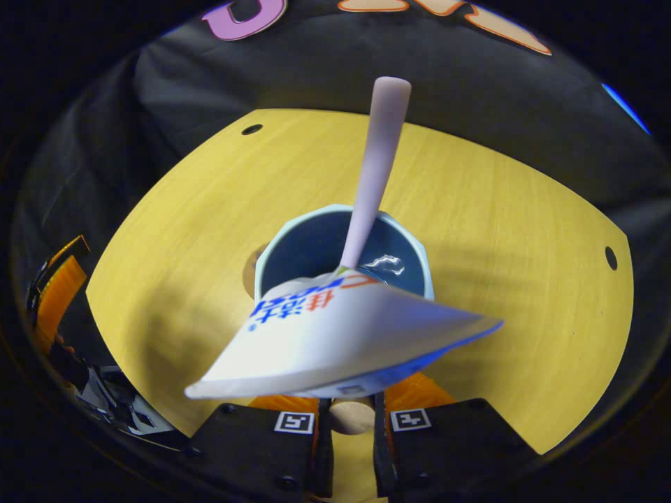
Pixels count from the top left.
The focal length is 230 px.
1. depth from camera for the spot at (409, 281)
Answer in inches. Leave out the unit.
3.8
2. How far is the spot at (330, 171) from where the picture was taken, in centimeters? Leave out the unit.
30.8
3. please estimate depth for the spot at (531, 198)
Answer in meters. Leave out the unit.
0.240
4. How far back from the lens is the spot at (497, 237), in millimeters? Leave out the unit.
219
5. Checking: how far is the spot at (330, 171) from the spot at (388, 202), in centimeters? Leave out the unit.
10.5
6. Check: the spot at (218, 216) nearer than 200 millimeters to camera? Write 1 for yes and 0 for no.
0
